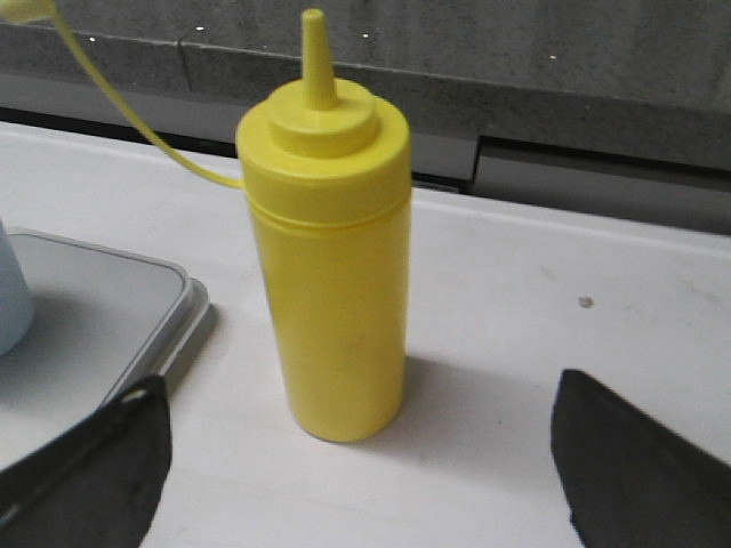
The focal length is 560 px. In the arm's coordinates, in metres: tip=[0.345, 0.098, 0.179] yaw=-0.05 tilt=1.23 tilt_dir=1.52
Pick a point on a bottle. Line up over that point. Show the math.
Bottle: pixel (323, 148)
Going straight down, the gripper lands: below the image
Offset right in the image ~ -0.016 m
Offset up in the image ~ 0.091 m
Image right, in the arm's axes = (cos(yaw), sin(yaw)) = (cos(-0.05), sin(-0.05)) = (0.999, -0.050)
Image up, in the arm's axes = (-sin(yaw), cos(yaw)) = (0.050, 0.999)
Move = offset right * image right + offset up * image up = -0.016 * (0.999, -0.050) + 0.091 * (0.050, 0.999) = (-0.011, 0.092) m
Target = tip + move = (0.345, 0.098) + (-0.011, 0.092) = (0.334, 0.190) m
Length of the move = sqrt((-0.011)**2 + 0.092**2) = 0.093 m
Already lined up (within 0.02 m)? 0.093 >= 0.02, so no
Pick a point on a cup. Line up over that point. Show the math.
Cup: pixel (21, 301)
Going straight down, the gripper lands: below the image
Offset right in the image ~ -0.175 m
Offset up in the image ~ 0.136 m
Image right, in the arm's axes = (cos(yaw), sin(yaw)) = (cos(-0.05), sin(-0.05)) = (0.999, -0.050)
Image up, in the arm's axes = (-sin(yaw), cos(yaw)) = (0.050, 0.999)
Move = offset right * image right + offset up * image up = -0.175 * (0.999, -0.050) + 0.136 * (0.050, 0.999) = (-0.168, 0.145) m
Target = tip + move = (0.345, 0.098) + (-0.168, 0.145) = (0.177, 0.243) m
Length of the move = sqrt((-0.168)**2 + 0.145**2) = 0.222 m
Already lined up (within 0.02 m)? 0.222 >= 0.02, so no
